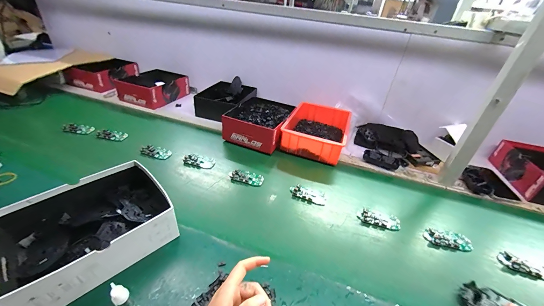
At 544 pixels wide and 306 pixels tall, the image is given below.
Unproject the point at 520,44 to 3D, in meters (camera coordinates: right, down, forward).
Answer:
(0.539, -0.234, 0.505)

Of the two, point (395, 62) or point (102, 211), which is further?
point (395, 62)

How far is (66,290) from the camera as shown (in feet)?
1.178

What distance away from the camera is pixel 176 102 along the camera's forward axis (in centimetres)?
105.0

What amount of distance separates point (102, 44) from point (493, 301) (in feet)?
5.779

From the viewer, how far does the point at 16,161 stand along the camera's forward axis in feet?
2.129

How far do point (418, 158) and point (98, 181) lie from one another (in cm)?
91.7

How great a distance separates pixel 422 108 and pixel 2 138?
1.456 meters

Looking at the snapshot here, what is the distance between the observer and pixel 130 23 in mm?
1188

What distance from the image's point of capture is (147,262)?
1.452 ft

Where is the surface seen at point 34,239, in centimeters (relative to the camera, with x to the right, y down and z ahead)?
(-45.5, 16.7, 44.8)

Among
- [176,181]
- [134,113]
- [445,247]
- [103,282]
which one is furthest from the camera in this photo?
[134,113]

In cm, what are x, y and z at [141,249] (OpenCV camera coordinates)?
(-24.1, 17.8, 42.9)

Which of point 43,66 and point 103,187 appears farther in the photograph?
point 43,66

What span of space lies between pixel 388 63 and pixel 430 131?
0.305 metres

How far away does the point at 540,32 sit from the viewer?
0.474 meters

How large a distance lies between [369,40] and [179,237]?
0.883 m

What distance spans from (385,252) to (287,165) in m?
0.351

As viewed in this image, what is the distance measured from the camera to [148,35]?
1281 mm

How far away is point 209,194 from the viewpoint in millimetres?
604

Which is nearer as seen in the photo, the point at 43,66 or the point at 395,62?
the point at 395,62

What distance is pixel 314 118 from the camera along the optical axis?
0.974 meters

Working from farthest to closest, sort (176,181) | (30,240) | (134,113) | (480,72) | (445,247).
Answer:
(134,113) > (480,72) > (176,181) > (445,247) > (30,240)
